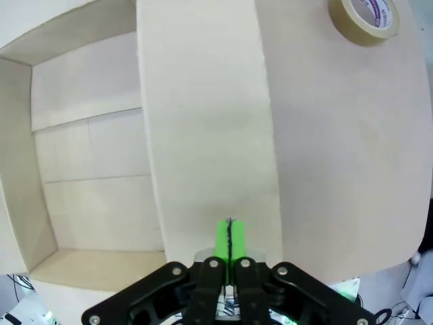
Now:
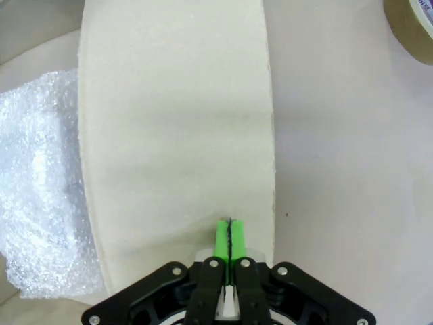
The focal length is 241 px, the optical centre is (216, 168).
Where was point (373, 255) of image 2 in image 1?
[336, 187]
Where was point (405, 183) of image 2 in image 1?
[353, 132]
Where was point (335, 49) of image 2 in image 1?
[291, 44]
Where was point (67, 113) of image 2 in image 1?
[107, 96]
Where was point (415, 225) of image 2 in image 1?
[368, 164]
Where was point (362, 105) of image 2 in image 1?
[312, 79]
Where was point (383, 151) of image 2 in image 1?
[331, 109]
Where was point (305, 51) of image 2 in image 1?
[270, 47]
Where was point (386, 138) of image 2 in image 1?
[333, 100]
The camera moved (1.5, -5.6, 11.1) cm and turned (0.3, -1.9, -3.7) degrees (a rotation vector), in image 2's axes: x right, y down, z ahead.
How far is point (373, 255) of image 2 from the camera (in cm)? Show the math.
Same point in image 1: (336, 187)
Lens distortion: too large to triangulate
Depth by eye: about 21.9 cm
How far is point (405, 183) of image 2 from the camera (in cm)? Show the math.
Same point in image 1: (353, 132)
Lens distortion: too large to triangulate
Depth by eye: about 20.6 cm
